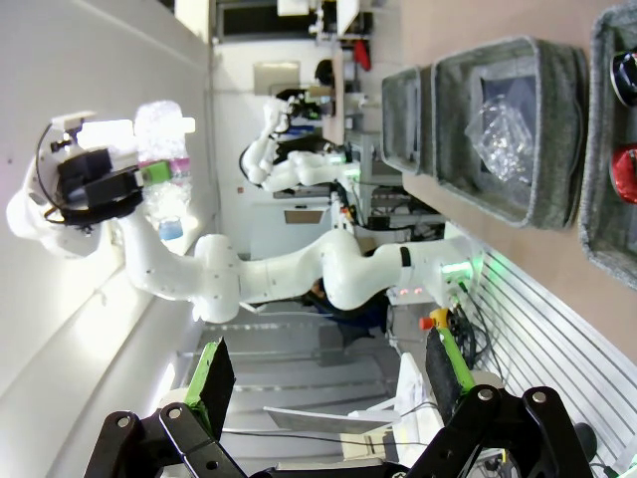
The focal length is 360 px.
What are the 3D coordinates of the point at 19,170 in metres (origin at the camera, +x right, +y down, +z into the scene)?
(-1.540, -0.397, 1.421)

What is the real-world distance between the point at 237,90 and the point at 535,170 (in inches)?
203.86

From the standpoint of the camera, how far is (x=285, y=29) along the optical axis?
4.584 meters

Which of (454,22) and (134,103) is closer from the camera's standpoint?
(454,22)

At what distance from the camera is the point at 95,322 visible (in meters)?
2.105

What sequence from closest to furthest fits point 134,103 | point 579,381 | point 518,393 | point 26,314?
point 579,381 < point 518,393 < point 26,314 < point 134,103

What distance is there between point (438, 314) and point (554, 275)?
2.194 feet

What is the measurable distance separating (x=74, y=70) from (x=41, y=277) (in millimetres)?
1325

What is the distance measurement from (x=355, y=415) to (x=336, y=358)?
10.168ft

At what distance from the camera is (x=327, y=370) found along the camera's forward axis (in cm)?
394.3

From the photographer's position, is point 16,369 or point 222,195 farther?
point 222,195

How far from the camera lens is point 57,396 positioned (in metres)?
1.596

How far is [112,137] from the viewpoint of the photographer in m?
2.379

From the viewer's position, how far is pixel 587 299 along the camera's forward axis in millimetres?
335

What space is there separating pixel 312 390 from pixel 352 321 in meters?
1.054

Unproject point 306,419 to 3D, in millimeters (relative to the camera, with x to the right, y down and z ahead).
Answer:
(-28, 506, 993)

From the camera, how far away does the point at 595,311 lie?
321 millimetres

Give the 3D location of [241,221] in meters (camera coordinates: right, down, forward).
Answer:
(-1.123, -0.387, 5.457)

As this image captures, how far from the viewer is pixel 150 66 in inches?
114.60

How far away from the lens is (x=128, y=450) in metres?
0.080

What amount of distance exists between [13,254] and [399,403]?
6.177 ft

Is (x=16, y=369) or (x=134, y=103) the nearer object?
(x=16, y=369)

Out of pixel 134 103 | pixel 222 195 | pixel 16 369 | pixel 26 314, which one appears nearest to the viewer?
pixel 16 369
